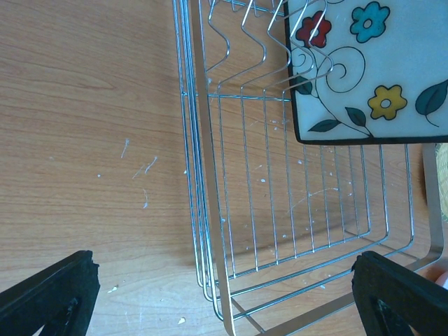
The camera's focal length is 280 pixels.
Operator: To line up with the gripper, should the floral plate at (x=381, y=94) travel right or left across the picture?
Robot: left
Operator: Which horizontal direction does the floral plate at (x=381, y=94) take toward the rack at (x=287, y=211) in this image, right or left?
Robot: left
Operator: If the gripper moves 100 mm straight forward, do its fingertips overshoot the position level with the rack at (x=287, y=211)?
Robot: Nope.
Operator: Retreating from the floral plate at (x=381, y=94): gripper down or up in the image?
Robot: down
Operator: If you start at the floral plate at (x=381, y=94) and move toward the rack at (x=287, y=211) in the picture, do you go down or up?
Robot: down
